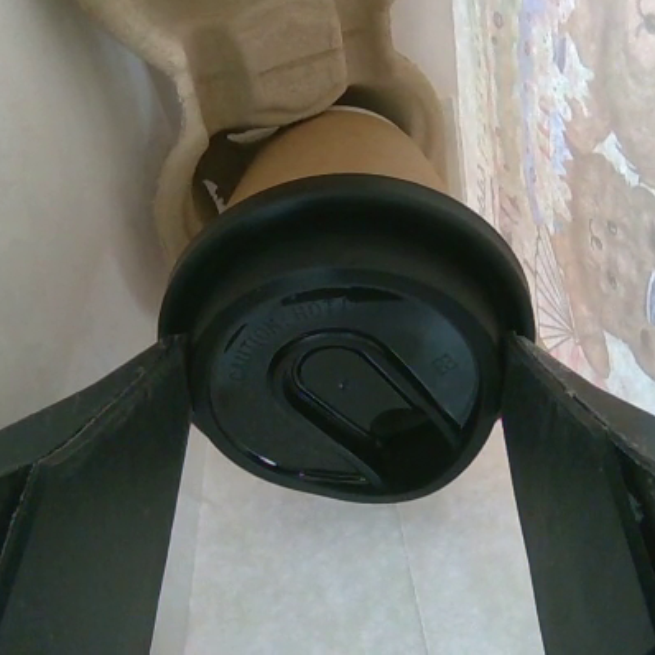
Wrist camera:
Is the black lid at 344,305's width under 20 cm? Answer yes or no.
Yes
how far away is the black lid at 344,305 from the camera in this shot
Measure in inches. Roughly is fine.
5
